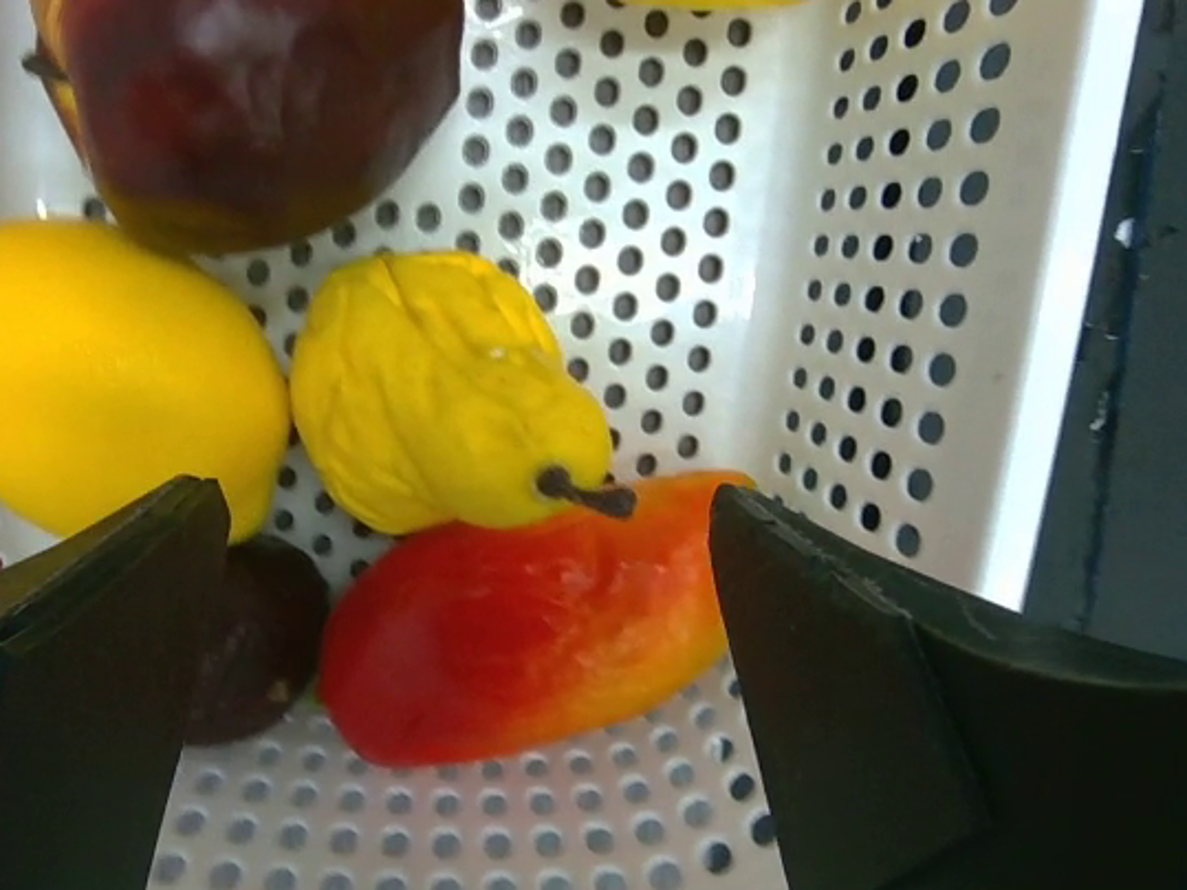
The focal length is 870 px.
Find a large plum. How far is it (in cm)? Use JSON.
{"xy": [241, 51], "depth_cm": 14.9}
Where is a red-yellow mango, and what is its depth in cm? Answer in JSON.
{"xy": [527, 624], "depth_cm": 18.5}
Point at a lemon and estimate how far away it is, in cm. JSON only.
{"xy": [97, 382], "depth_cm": 16.5}
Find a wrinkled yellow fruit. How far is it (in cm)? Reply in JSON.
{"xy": [439, 393], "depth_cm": 16.2}
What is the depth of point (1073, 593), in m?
0.243
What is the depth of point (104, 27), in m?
0.146
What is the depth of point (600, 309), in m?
0.224
